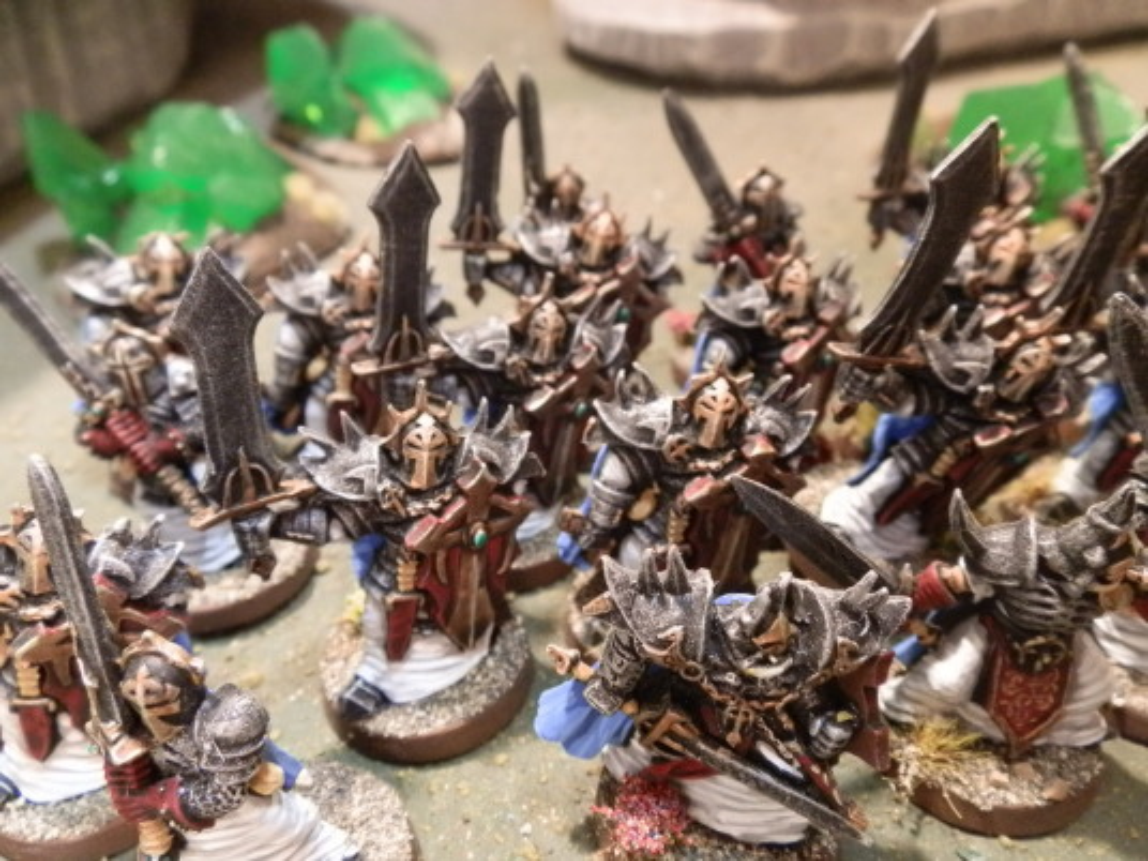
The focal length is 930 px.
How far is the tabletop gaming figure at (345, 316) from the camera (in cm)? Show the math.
Opposite edges: (272, 304), (451, 304)
Real size: about 3.1 cm
Apparent size = 451 - 272 = 179 px
Distance = focal length * real size / apparent size = 930 * 3.1 / 179 = 16.1 cm
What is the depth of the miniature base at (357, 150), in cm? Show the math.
Opposite edges: (274, 136), (462, 123)
Real size: about 7.6 cm
Apparent size = sqrt((462 - 274)^2 + (136 - 123)^2) = 188 px
Distance = focal length * real size / apparent size = 930 * 7.6 / 188 = 37.6 cm
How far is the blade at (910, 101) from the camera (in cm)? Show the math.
Opposite edges: (931, 8), (884, 194)
Real size: about 3.6 cm
Apparent size = sqrt((931 - 884)^2 + (194 - 8)^2) = 192 px
Distance = focal length * real size / apparent size = 930 * 3.6 / 192 = 17.4 cm
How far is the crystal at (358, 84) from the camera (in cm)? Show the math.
Opposite edges: (266, 80), (449, 80)
Real size: about 7.0 cm
Apparent size = 449 - 266 = 183 px
Distance = focal length * real size / apparent size = 930 * 7.0 / 183 = 35.6 cm
